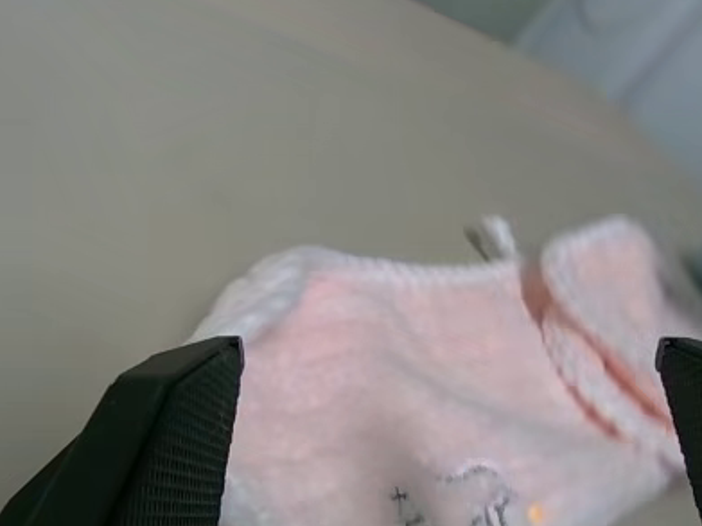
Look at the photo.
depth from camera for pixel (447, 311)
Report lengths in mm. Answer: 273
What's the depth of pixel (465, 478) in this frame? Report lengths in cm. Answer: 19.1
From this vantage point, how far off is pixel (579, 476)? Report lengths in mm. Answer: 230
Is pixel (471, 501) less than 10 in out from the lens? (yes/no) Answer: yes
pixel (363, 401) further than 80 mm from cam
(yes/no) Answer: yes
